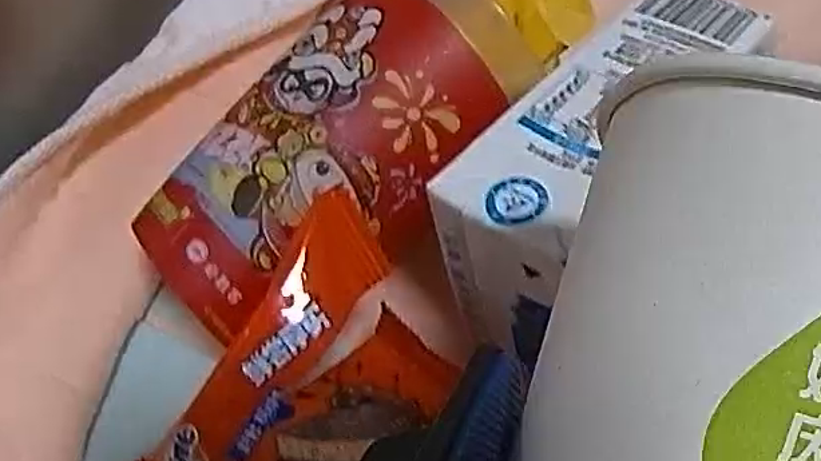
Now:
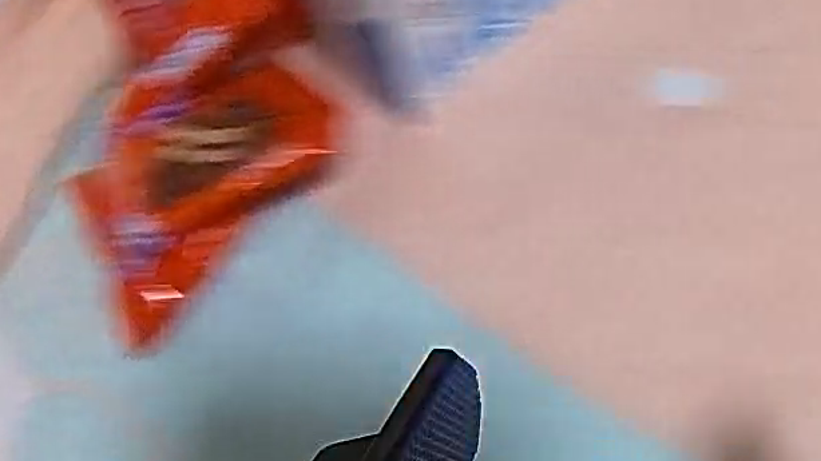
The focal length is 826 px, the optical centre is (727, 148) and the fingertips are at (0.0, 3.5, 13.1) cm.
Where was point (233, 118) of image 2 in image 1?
[352, 425]
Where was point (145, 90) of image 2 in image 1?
[238, 389]
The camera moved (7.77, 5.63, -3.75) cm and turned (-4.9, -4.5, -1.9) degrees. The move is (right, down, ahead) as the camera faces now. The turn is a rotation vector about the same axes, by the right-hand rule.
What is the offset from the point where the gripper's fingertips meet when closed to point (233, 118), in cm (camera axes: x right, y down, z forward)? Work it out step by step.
In image 1: (352, 425)
Lens distortion: too large to triangulate
Depth by eye ≈ 21.8 cm
Right of the camera ≈ -15.0 cm
Down from the camera ≈ -0.9 cm
Offset = (right, down, depth) - fingertips = (-15.0, -0.9, 21.8) - (0.0, 3.5, 13.1) = (-15.0, -4.4, 8.7) cm
Between the fingers? no
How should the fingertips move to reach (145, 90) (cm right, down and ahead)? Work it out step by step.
In image 1: (238, 389)
Lens distortion: too large to triangulate
Depth by eye ≈ 21.0 cm
Right of the camera ≈ -18.1 cm
Down from the camera ≈ -1.8 cm
Offset = (right, down, depth) - fingertips = (-18.1, -1.8, 21.0) - (0.0, 3.5, 13.1) = (-18.1, -5.3, 7.9) cm
Between the fingers? no
